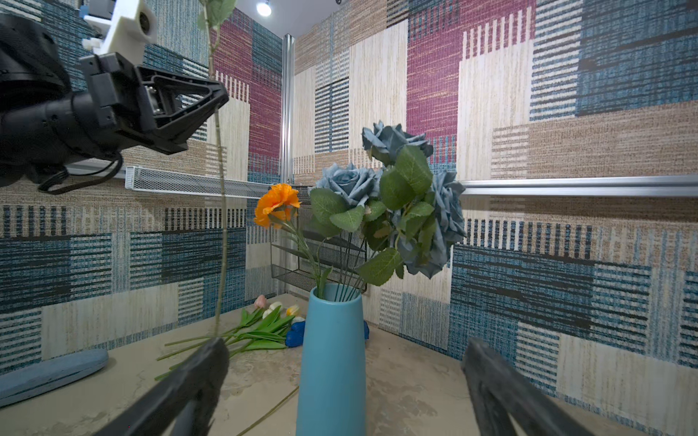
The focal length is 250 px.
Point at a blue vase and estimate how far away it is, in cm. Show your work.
Location: (333, 365)
Opposite edges: (302, 359), (365, 360)
Size in the image = sqrt((365 - 302)^2 + (360 - 359)^2) = 63 px
True size ≈ 8.0 cm
Depth = focal length * true size / size in the image = 250 * 8.0 / 63 = 31.7 cm
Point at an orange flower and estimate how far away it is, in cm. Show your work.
Location: (282, 197)
Opposite edges: (261, 225), (291, 188)
Size in the image = sqrt((291 - 261)^2 + (225 - 188)^2) = 48 px
True size ≈ 7.3 cm
Depth = focal length * true size / size in the image = 250 * 7.3 / 48 = 38.0 cm
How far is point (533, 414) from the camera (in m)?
0.062
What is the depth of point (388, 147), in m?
0.275
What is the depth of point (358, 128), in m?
0.776
